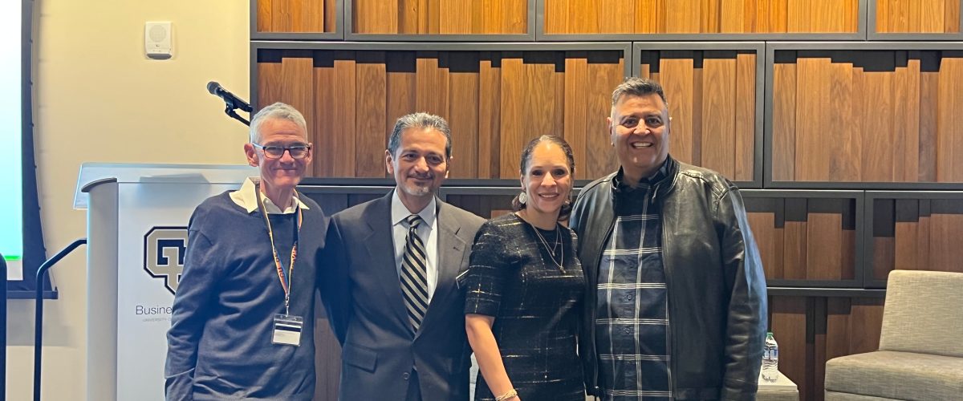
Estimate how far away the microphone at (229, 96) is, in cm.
233.8
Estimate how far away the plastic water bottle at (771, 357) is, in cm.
317.0
